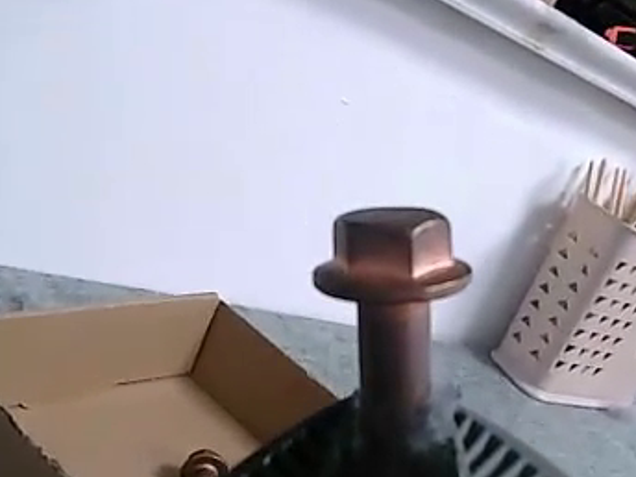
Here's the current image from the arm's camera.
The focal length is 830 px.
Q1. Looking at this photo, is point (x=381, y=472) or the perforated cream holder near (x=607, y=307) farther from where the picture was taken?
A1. perforated cream holder near (x=607, y=307)

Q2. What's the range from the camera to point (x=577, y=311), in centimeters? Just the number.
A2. 61

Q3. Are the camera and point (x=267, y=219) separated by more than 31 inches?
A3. nope

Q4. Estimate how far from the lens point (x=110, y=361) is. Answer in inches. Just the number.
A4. 16

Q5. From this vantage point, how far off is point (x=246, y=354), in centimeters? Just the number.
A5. 44

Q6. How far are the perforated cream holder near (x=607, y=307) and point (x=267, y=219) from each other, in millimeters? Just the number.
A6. 272

